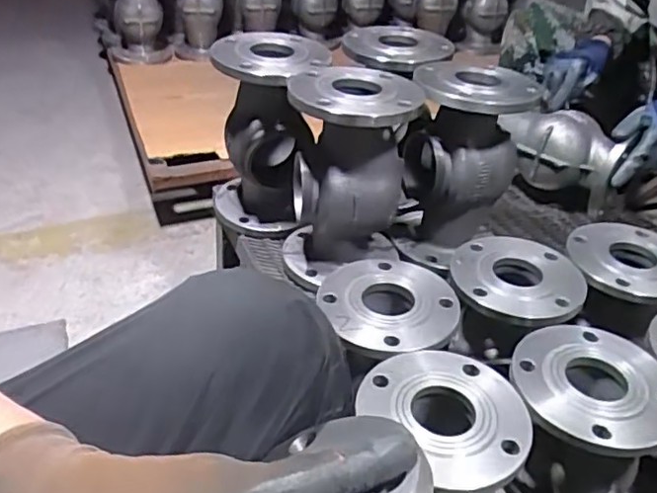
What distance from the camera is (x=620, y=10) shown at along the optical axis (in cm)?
134.0

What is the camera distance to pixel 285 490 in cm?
27.2

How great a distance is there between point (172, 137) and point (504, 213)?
850 mm

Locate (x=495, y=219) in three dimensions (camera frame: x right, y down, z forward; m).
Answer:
(0.291, -0.046, 1.094)

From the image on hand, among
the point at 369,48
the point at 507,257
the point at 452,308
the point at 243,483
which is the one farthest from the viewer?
the point at 369,48

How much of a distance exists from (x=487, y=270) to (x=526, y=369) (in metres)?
0.183

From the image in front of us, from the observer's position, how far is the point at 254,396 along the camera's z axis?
14.61 inches

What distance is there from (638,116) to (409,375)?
63.7 centimetres

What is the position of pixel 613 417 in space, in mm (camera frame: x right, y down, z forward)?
(293, 176, 647)

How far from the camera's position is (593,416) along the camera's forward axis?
0.651 metres

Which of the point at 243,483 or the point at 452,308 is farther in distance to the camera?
the point at 452,308

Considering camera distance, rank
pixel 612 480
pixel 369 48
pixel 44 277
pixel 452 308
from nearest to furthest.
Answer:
pixel 612 480 < pixel 452 308 < pixel 369 48 < pixel 44 277

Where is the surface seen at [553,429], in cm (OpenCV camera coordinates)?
(23.1, 18.7, 64.2)

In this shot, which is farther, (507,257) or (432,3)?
(432,3)

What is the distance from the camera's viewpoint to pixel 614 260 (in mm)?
903

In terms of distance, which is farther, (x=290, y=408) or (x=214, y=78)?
(x=214, y=78)

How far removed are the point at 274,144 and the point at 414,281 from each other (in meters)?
0.363

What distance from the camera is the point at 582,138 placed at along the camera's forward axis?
1099 mm

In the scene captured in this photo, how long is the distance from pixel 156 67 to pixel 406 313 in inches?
54.18

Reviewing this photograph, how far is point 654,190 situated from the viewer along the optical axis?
153.9 centimetres

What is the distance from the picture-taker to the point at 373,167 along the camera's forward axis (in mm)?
838

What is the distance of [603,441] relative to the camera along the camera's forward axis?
0.618m

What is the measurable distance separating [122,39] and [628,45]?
4.644ft
